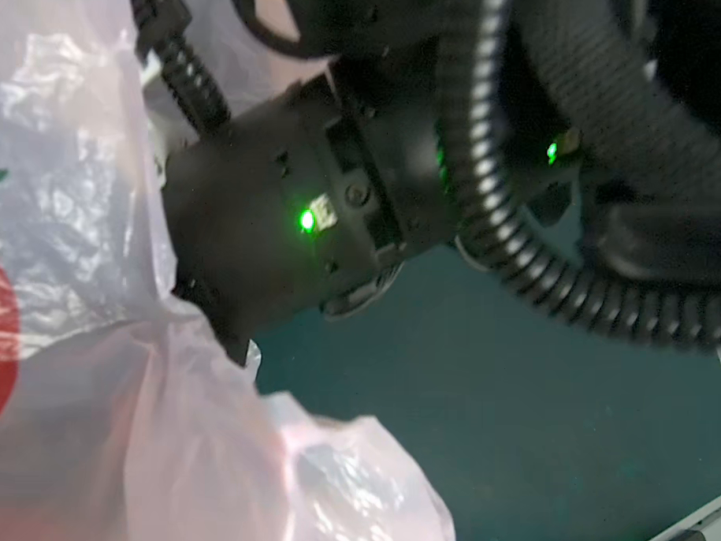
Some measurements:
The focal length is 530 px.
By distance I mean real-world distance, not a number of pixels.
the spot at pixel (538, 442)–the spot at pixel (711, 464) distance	255 millimetres
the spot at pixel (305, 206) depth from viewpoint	135 millimetres
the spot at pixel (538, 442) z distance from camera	469 millimetres
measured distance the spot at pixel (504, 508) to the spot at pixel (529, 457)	50 millimetres
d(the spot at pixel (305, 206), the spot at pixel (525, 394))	389 millimetres
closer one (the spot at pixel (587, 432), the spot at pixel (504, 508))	the spot at pixel (504, 508)
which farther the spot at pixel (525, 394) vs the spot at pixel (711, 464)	the spot at pixel (711, 464)
